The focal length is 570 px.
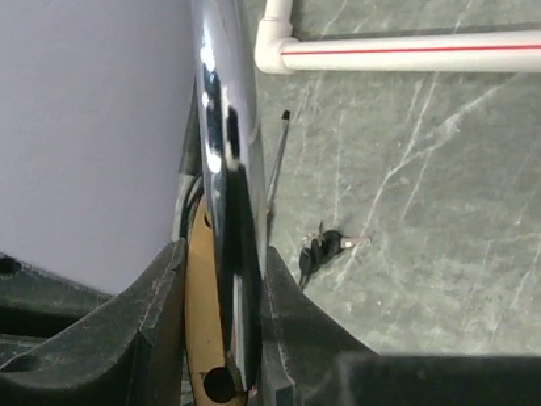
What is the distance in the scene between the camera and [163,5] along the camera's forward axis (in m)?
0.70

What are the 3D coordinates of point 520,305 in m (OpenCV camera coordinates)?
(0.157, 0.064, 0.367)

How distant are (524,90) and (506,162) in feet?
0.16

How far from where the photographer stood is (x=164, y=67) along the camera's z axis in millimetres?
718

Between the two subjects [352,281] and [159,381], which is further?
[352,281]

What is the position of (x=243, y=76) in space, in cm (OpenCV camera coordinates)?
(-0.5, -2.3, 10.3)

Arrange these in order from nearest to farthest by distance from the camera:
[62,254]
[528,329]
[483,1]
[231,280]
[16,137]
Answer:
[231,280] < [528,329] < [483,1] < [16,137] < [62,254]

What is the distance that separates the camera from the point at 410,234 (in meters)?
0.44

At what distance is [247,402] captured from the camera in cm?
11.7

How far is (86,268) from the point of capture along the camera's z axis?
2.318 feet

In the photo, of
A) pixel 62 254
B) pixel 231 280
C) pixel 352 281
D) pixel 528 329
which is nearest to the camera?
pixel 231 280

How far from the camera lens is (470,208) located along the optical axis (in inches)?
15.63

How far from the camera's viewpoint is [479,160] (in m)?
0.39

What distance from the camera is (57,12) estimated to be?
630 millimetres

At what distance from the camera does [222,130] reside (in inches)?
4.13

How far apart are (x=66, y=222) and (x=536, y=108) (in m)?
0.53

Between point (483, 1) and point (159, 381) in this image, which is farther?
point (483, 1)

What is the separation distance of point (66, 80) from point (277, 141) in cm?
27.0

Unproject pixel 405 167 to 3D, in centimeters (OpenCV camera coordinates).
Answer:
(10.3, -2.8, 44.4)

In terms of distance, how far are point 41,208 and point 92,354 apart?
0.63 m

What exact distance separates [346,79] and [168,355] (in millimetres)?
435

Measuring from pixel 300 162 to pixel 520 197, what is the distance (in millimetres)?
219

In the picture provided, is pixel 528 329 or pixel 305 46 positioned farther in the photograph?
pixel 305 46
